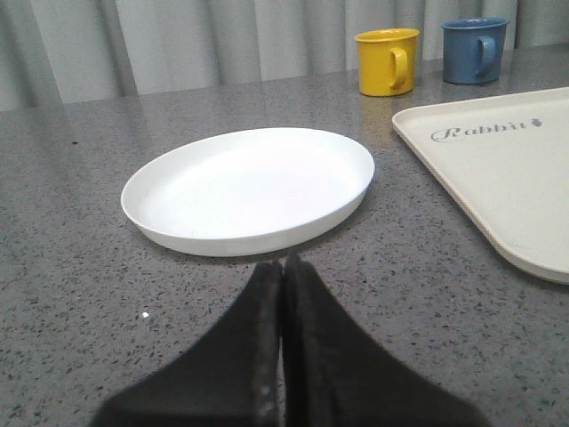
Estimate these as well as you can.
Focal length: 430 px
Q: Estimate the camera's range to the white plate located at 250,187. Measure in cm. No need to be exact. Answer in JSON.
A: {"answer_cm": 35}
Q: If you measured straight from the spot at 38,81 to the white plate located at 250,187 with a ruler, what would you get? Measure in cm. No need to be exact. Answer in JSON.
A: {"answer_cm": 53}
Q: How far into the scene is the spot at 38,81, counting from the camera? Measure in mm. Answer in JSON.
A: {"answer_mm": 692}
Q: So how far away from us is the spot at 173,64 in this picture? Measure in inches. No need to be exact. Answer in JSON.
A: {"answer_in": 27}
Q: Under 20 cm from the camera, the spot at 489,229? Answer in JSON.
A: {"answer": false}
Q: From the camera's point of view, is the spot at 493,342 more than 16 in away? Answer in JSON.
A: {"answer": false}
